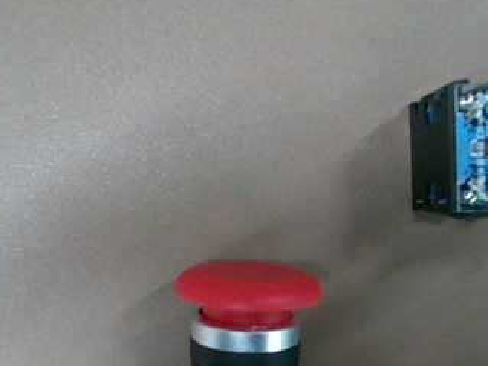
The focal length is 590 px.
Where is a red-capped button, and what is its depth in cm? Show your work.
Location: (239, 294)
Endpoints: (178, 295), (322, 295)
Span in the image = 322 - 178 = 144 px
Actual span ≈ 3.7 cm
Depth = focal length · actual span / span in the image = 590 · 3.7 / 144 = 15.2 cm
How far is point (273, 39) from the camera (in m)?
0.17
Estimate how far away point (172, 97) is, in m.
0.17
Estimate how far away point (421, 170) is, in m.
0.17
